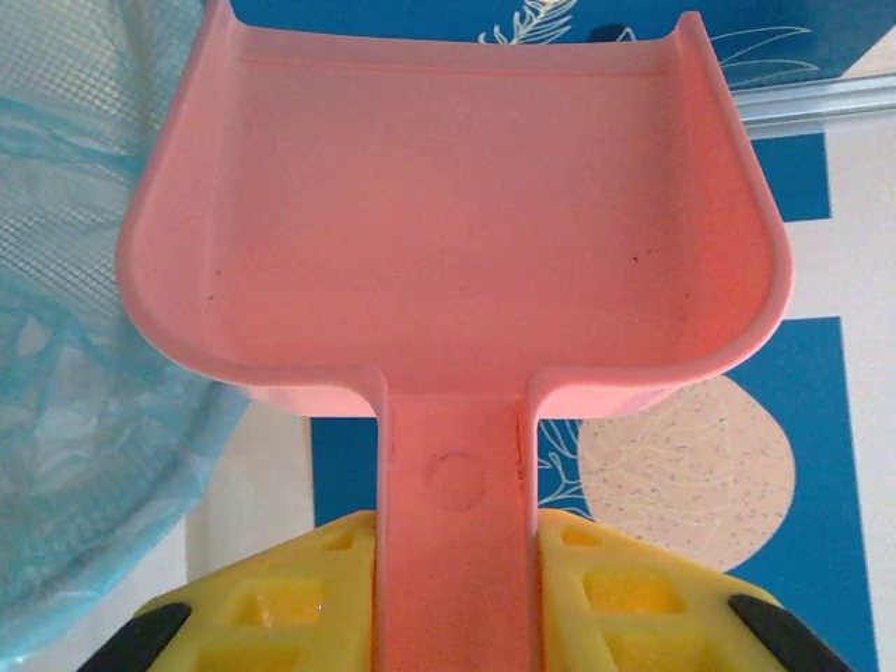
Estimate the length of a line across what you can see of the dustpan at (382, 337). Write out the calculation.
Physical span ≈ 11.2 cm
Opposite edges: (142, 331), (759, 348)
Span in pixels = sqrt((759 - 142)^2 + (348 - 331)^2) = 617 px
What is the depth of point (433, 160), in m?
0.15
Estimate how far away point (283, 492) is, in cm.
67.6
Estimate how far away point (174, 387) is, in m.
0.18
